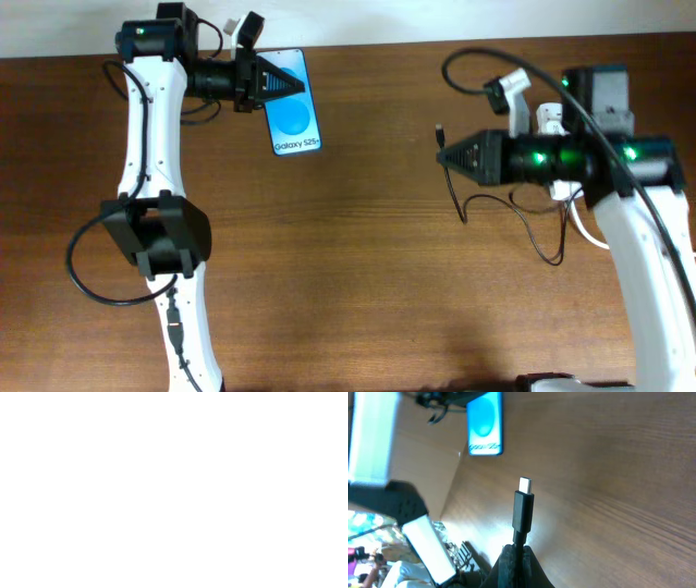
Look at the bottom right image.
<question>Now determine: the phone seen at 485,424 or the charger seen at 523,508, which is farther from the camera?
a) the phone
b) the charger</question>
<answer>a</answer>
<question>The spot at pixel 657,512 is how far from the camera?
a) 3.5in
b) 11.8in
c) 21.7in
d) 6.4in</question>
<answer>b</answer>
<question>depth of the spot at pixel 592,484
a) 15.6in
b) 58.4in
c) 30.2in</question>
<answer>a</answer>
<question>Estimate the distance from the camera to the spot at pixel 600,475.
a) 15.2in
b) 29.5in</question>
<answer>a</answer>
